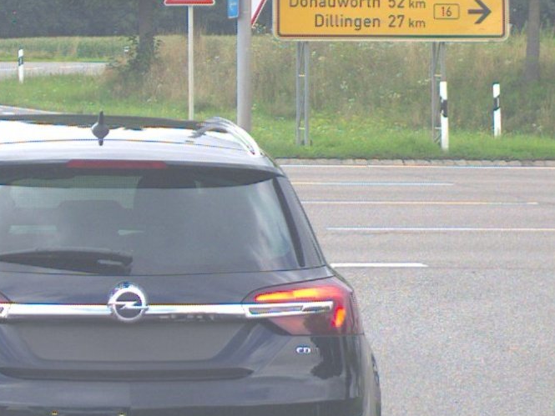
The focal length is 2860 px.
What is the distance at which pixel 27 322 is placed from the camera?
27.5ft

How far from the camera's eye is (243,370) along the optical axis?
838cm

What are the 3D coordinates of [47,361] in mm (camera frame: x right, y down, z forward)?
(-673, 445, 8356)

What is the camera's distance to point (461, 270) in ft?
74.3

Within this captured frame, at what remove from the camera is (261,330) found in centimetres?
844

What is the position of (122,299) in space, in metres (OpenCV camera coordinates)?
(-0.45, 0.27, 8.36)

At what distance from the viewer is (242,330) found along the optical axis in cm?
843

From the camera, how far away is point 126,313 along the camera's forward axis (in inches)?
332

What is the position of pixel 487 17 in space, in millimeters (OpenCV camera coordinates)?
(2992, -2683, 40655)

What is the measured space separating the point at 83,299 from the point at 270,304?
0.56 meters

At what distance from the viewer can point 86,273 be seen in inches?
329

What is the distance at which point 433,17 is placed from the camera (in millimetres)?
40531

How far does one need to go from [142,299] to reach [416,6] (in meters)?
32.4

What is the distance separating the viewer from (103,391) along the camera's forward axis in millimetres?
8343
